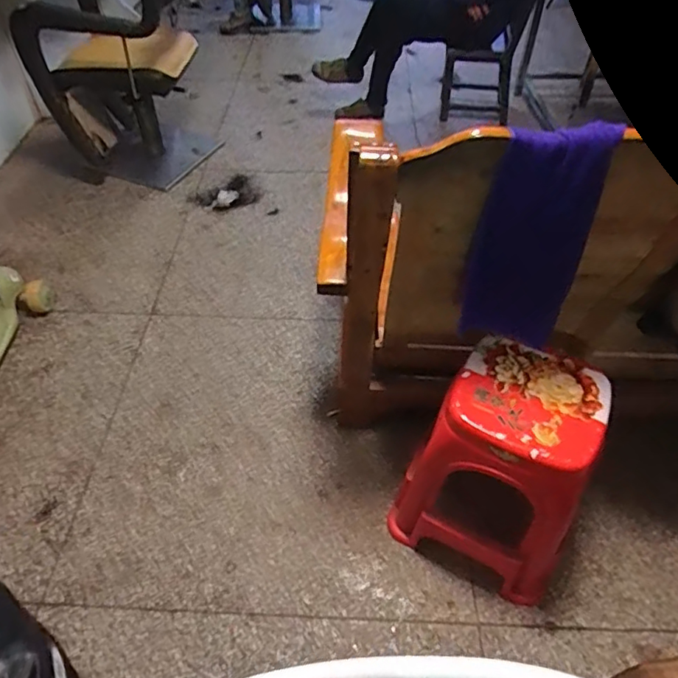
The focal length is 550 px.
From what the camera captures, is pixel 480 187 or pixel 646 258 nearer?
pixel 480 187

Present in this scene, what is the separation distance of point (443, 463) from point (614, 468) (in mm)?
585

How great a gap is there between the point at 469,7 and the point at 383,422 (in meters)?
2.076

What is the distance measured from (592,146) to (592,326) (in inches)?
23.82

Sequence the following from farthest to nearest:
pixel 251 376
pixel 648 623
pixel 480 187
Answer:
pixel 251 376
pixel 648 623
pixel 480 187

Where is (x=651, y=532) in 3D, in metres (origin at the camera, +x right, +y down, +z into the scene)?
(0.763, 0.472, 1.334)

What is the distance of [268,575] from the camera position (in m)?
1.251

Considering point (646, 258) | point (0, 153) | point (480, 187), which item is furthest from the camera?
point (0, 153)

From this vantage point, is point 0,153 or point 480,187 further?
point 0,153

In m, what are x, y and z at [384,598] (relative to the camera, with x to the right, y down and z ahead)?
(0.101, 0.577, 1.219)

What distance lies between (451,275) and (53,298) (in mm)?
1389

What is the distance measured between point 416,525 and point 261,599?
1.252ft

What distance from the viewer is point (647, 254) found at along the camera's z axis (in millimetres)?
985

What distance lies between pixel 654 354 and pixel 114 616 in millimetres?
1358

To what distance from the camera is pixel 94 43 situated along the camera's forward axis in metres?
2.060

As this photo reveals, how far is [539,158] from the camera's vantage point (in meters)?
0.789

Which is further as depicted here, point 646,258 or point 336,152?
point 336,152

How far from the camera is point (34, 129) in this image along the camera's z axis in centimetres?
239.6

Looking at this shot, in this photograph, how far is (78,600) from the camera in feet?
3.939

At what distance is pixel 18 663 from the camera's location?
27.7cm

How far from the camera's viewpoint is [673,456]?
1371 millimetres

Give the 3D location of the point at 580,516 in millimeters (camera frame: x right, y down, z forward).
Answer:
(594, 438, 1346)

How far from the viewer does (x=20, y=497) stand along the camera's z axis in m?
1.378
